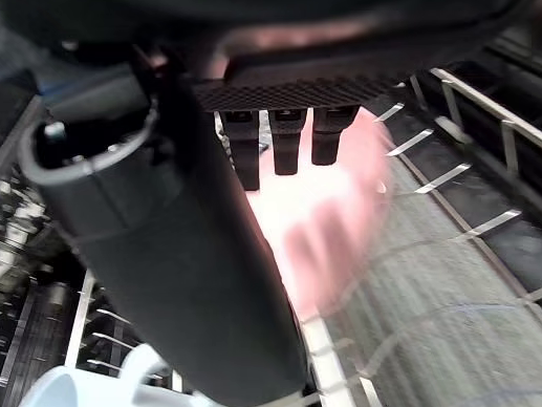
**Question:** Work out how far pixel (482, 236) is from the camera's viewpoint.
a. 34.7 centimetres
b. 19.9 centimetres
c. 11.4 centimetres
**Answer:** b

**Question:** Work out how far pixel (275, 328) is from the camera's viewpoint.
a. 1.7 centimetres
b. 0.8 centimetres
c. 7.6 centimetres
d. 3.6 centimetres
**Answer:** c

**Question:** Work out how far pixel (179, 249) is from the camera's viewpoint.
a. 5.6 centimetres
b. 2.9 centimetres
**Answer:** a

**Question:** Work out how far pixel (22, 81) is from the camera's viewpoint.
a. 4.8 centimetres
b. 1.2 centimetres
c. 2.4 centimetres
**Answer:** a

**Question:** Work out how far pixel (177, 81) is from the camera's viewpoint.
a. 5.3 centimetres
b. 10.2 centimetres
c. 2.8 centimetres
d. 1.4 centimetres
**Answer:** a

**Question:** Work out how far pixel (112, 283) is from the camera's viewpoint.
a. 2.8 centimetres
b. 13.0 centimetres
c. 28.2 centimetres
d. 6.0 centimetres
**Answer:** d

